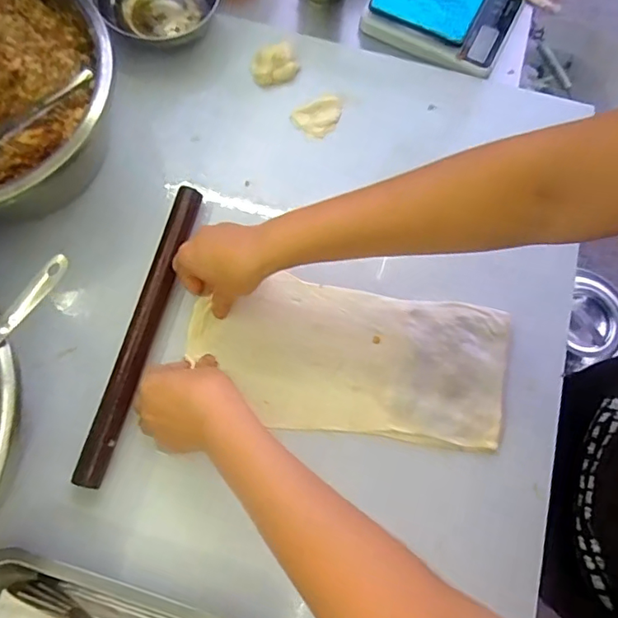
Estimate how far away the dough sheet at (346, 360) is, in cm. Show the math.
Endpoints: (186, 340), (505, 375)
Real span ≈ 31.9 cm
Span in the image = √((505 − 186)² + (375 − 340)²) = 321 px
Focal length ≈ 520 px
Distance = focal length × real span / span in the image = 520 × 31.9 / 321 = 51.7 cm
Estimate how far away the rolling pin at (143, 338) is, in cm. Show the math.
Endpoints: (193, 190), (83, 487)
Real span ≈ 30.9 cm
Span in the image = √((193 − 83)² + (487 − 190)²) = 317 px
Distance = focal length × real span / span in the image = 520 × 30.9 / 317 = 50.7 cm
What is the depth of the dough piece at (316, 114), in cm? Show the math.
Endpoints: (290, 116), (340, 116)
Real span ≈ 5.7 cm
Span in the image = 340 − 290 = 50 px
Distance = focal length × real span / span in the image = 520 × 5.7 / 50 = 59.3 cm
